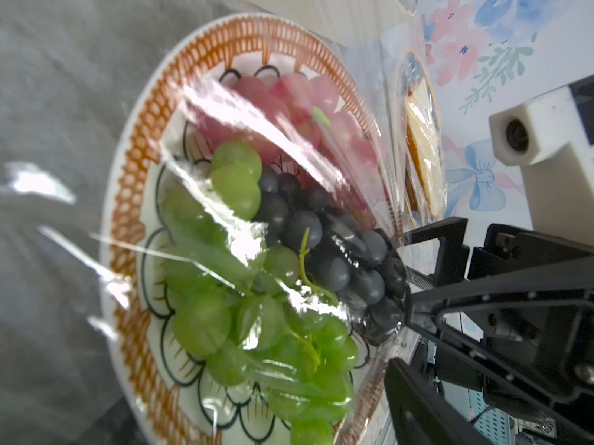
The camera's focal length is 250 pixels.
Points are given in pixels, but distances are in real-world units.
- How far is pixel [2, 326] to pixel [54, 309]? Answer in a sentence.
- The vector from pixel [2, 326] to pixel [54, 309] has a length of 1.1 cm.
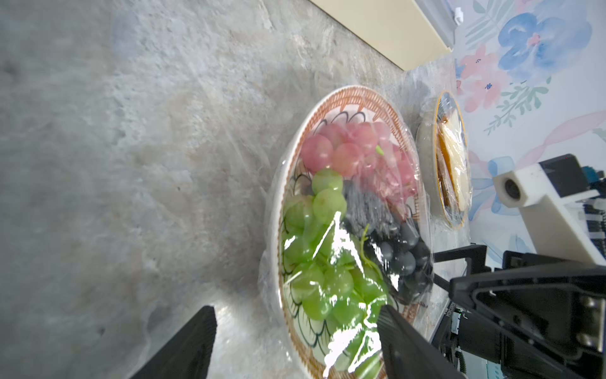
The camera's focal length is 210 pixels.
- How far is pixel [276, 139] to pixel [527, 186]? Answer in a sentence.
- The vector from pixel [276, 139] to pixel [527, 186] has a length of 21.6 cm.
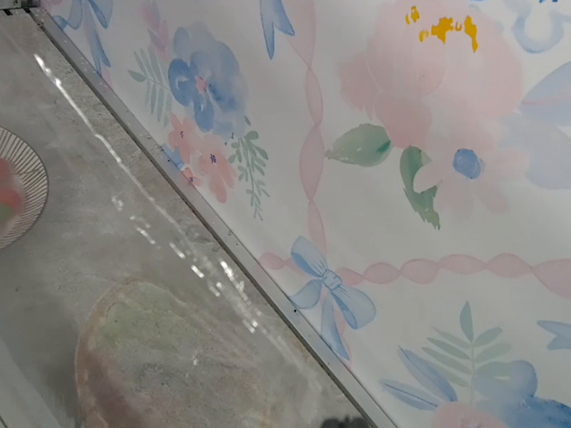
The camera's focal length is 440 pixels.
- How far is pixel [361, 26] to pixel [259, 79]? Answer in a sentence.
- The vector from pixel [361, 26] to pixel [259, 79] has a length of 16.2 cm.
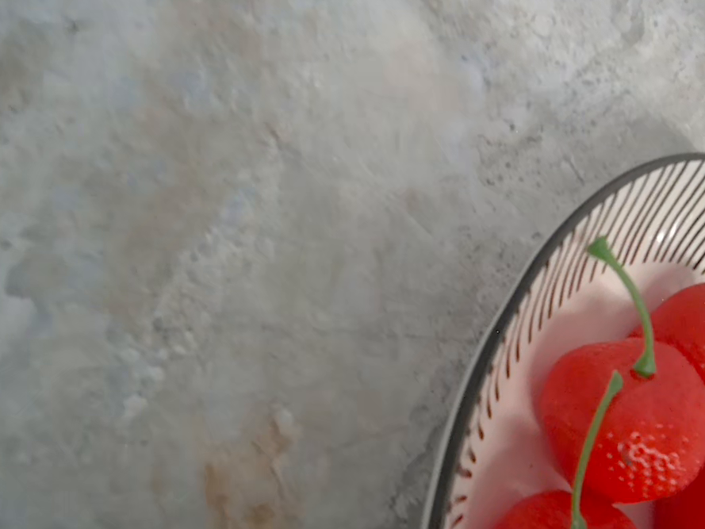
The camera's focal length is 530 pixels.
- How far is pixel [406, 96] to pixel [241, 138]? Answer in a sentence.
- The vector from pixel [406, 96] to pixel [241, 138] has a length of 4.4 cm.
